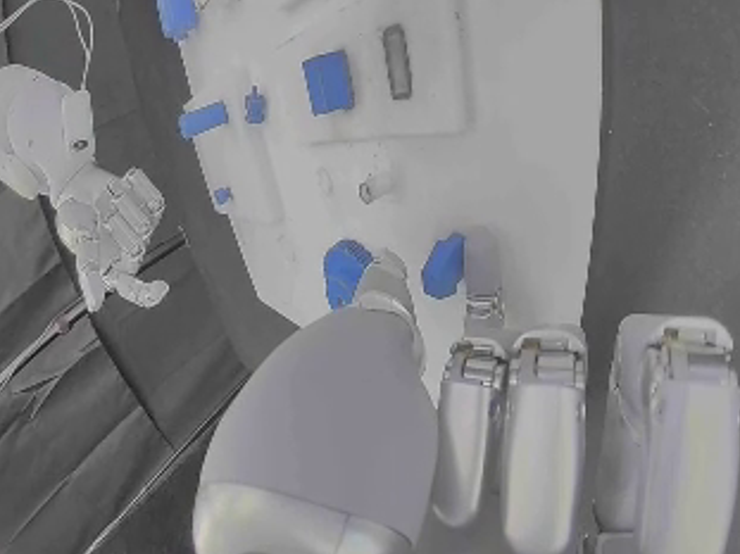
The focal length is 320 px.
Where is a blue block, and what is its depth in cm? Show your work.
Position in the image: (327, 74)
Edge pixels: (323, 56), (333, 109)
Size in the image = √((333 − 323)² + (109 − 56)²) = 54 px
Real size ≈ 2.1 cm
Depth = focal length × real size ÷ size in the image = 320 × 2.1 ÷ 54 = 12.4 cm
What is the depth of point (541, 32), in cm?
8.8
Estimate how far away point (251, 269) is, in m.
0.37
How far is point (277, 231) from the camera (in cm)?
27.7
